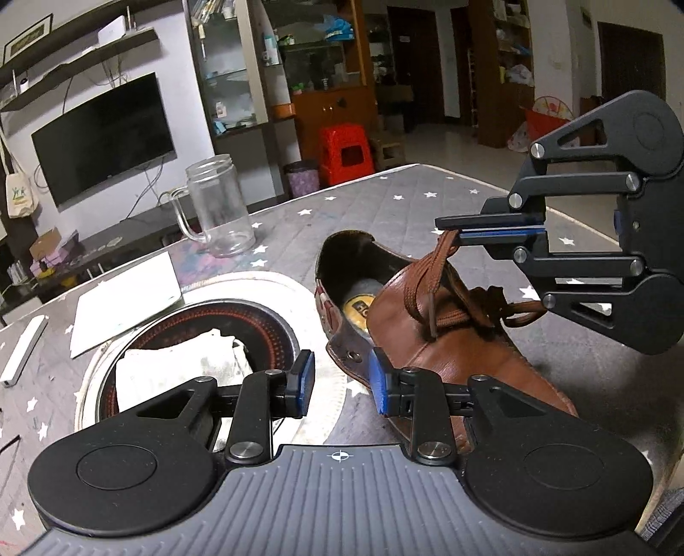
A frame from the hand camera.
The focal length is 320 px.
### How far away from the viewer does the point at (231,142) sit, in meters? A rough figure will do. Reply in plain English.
Along the camera's viewing axis, the point at (231,142) is 2.08 m out.

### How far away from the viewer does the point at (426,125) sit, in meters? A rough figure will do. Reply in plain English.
Along the camera's viewing axis, the point at (426,125) is 4.73 m out.

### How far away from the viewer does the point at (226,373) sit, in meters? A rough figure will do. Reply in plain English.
Along the camera's viewing axis, the point at (226,373) is 0.27 m out.

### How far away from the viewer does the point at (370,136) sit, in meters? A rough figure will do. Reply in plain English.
Along the camera's viewing axis, the point at (370,136) is 2.44 m out.

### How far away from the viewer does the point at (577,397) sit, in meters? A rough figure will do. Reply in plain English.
Along the camera's viewing axis, the point at (577,397) is 0.20 m out.

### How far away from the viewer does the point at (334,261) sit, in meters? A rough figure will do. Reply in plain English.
Along the camera's viewing axis, the point at (334,261) is 0.29 m out.

